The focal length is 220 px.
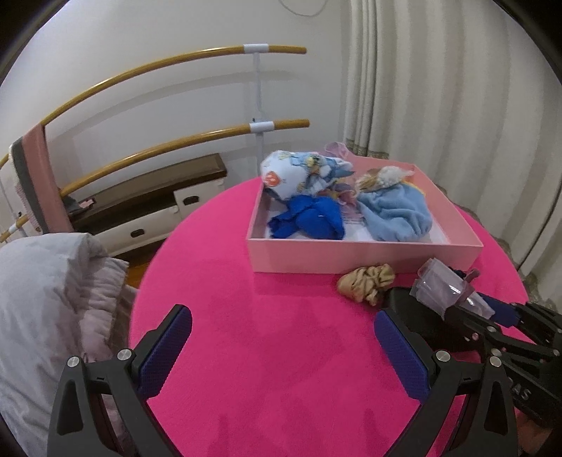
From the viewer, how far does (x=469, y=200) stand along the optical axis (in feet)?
2.643

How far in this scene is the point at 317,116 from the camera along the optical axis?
1514 millimetres

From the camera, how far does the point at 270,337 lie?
0.196m

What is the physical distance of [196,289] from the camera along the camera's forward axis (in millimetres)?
238

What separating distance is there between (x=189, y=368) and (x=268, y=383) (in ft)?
0.245

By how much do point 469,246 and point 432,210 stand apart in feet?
0.416

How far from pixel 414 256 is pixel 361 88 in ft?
4.818

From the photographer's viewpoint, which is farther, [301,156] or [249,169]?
[249,169]

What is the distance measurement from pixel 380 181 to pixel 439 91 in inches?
39.18

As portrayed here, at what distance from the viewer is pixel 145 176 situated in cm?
120.2

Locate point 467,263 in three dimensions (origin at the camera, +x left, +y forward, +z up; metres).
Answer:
(-0.257, 0.228, -0.026)

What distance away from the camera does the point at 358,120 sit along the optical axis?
4.359ft

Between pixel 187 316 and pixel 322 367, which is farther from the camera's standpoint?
pixel 322 367

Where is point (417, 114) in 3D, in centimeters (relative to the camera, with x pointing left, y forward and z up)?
(-77.0, 93.4, 74.3)

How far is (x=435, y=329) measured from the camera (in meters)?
0.152

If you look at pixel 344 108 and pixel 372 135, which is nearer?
pixel 372 135

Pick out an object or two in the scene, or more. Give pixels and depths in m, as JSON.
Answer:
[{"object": "pink box", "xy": [351, 257], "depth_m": 0.235}, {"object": "low bench", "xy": [148, 197], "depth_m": 1.063}, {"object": "tan scrunchie", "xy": [367, 281], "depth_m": 0.207}]

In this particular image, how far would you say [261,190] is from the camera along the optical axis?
0.295 meters
